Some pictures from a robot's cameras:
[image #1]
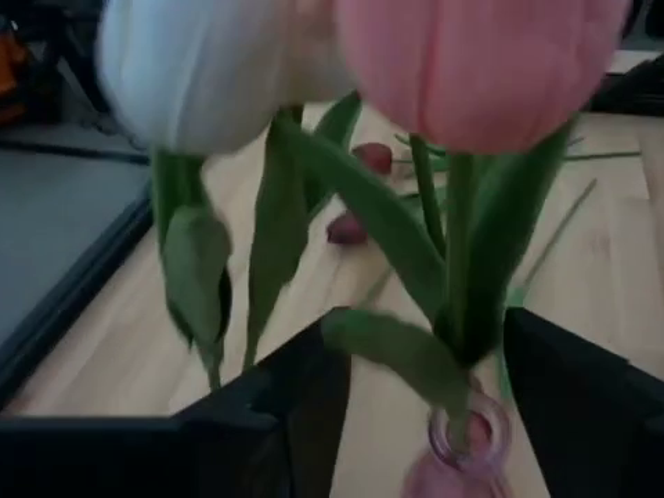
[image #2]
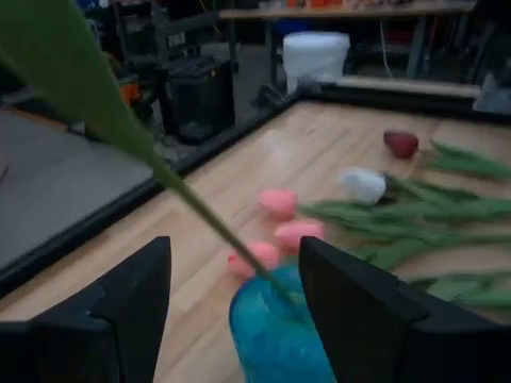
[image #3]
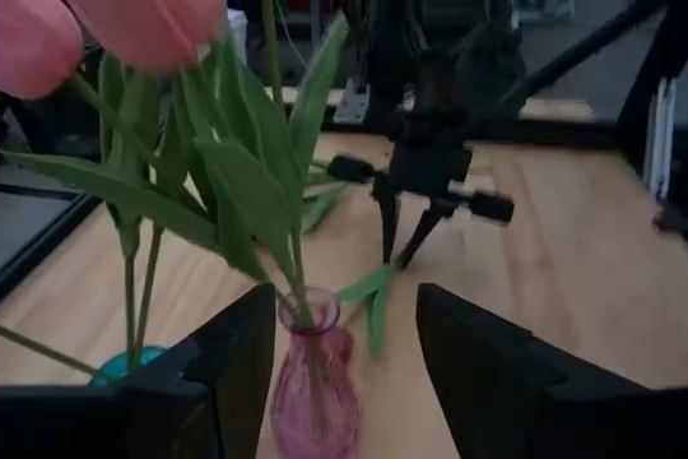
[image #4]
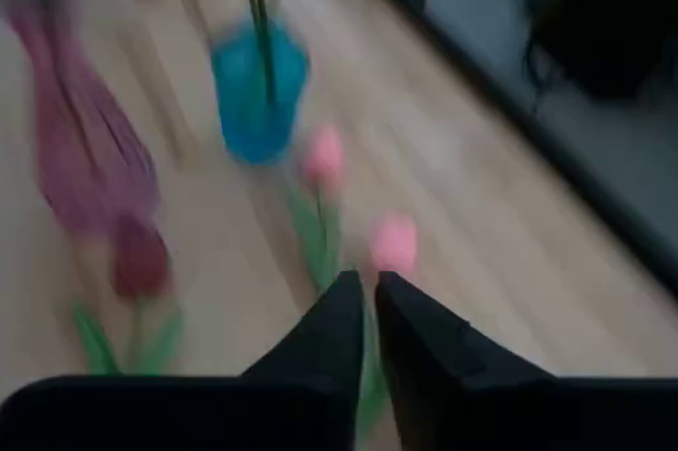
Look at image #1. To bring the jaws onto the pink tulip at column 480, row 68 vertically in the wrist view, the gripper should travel 6 centimetres up.
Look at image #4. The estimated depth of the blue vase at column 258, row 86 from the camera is 28 centimetres.
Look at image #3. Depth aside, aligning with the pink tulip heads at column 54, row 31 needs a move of 8 centimetres to the left and 7 centimetres up.
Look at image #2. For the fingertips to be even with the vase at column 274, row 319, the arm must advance 4 centimetres.
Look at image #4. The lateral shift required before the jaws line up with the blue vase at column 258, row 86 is 6 centimetres to the left.
